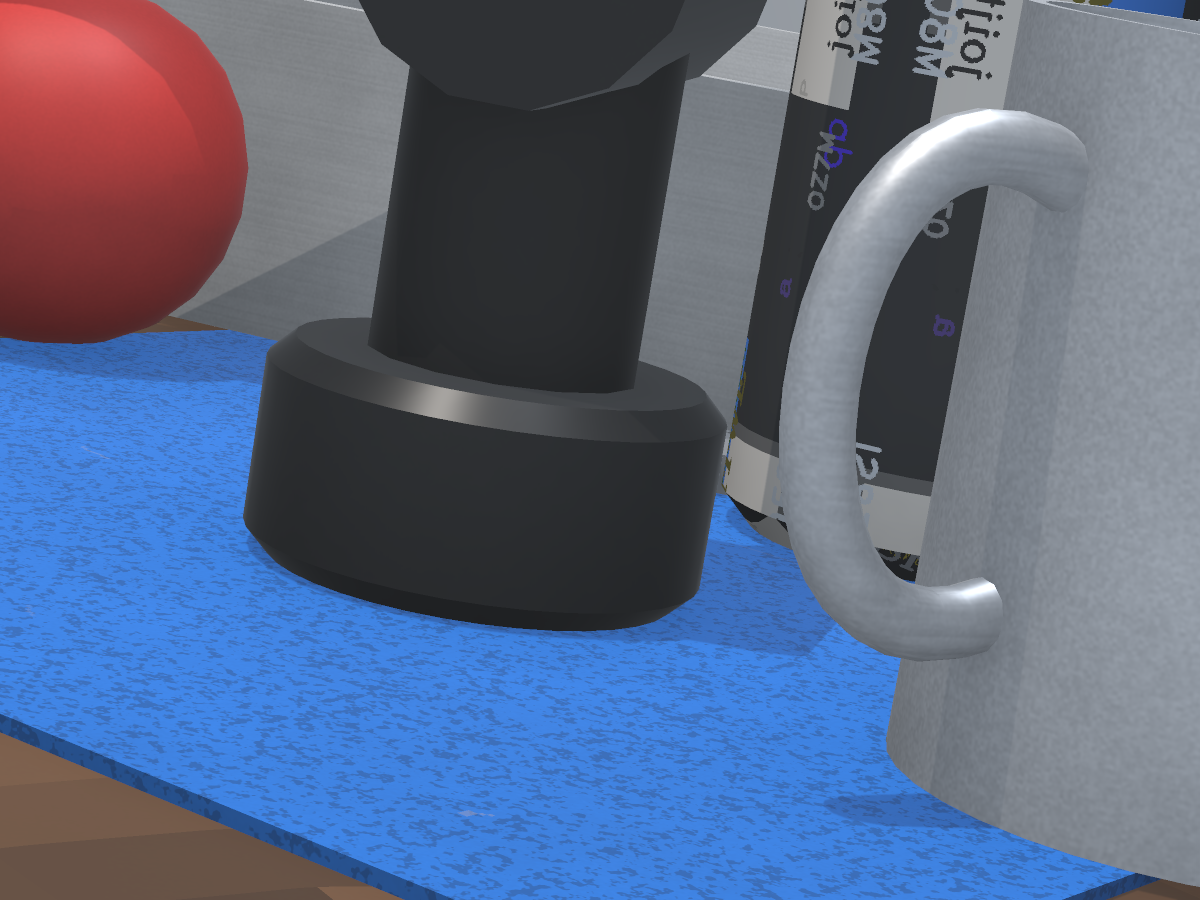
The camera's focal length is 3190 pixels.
* **measured depth of the mug located at (1035, 447):** 418 mm
* **Euclidean the mug located at (1035, 447)–the spot at (173, 177):** 259 mm
* **viewer distance to the spot at (1040, 431):** 417 mm
